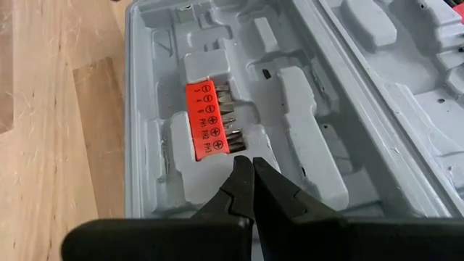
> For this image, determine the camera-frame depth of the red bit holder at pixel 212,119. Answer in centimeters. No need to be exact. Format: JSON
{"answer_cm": 13}
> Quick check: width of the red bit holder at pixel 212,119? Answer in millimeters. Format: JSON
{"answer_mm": 18}
